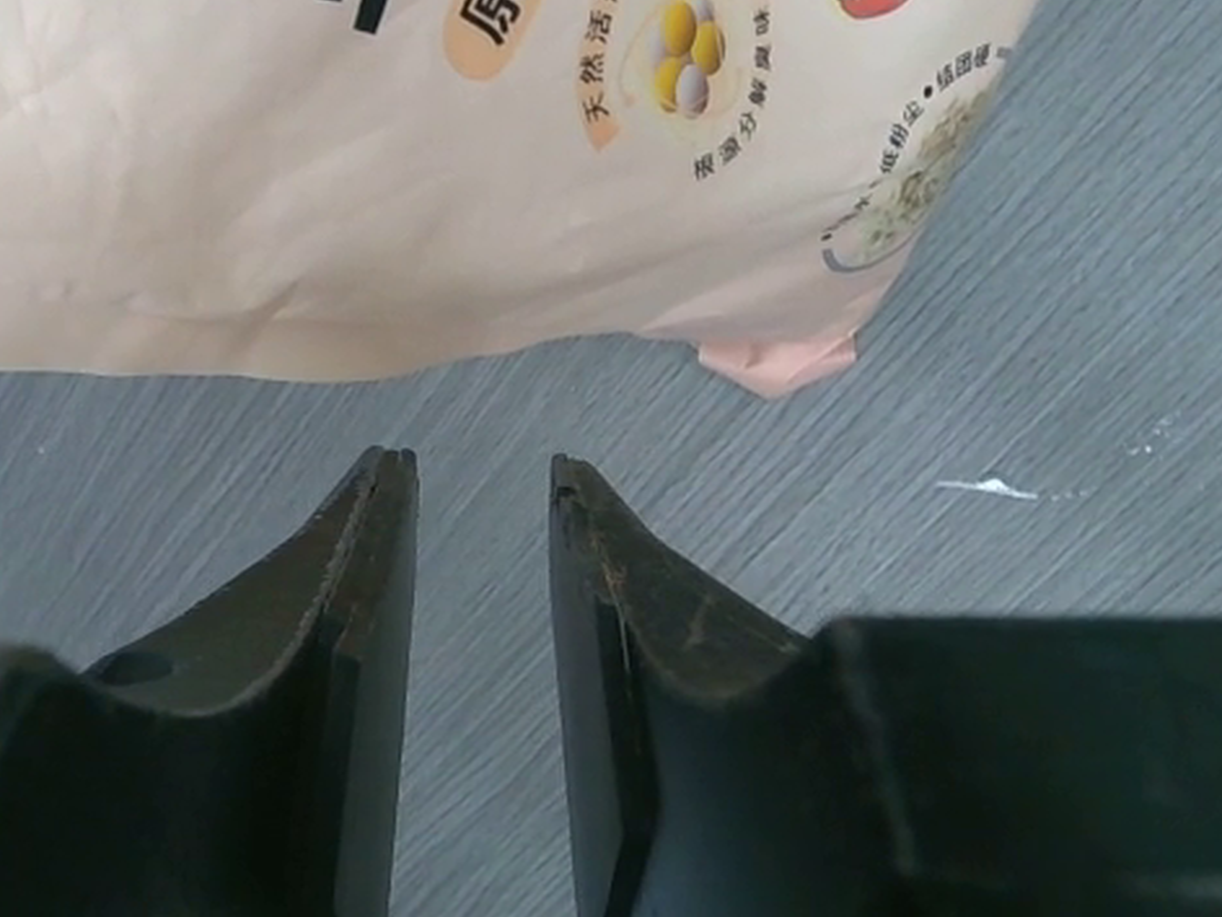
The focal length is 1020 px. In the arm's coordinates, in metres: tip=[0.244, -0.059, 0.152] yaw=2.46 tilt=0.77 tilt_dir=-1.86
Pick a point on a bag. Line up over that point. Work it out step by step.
Bag: at (335, 50)
Spot straight below the gripper: (659, 329)
Gap right in the picture ≈ -0.005 m
Gap up in the picture ≈ 0.057 m
Picture right, in the arm's axes = (cos(yaw), sin(yaw)) = (cos(2.46), sin(2.46)) = (-0.777, 0.630)
Picture up, in the arm's axes = (-sin(yaw), cos(yaw)) = (-0.630, -0.777)
Move = gap right * picture right + gap up * picture up = -0.005 * (-0.777, 0.630) + 0.057 * (-0.630, -0.777) = (-0.032, -0.047) m
Target = tip + move = (0.244, -0.059) + (-0.032, -0.047) = (0.212, -0.106) m
Length of the move = sqrt((-0.032)^2 + (-0.047)^2) = 0.057 m
Lined up already (within 0.02 m)? 0.057 >= 0.02, so no
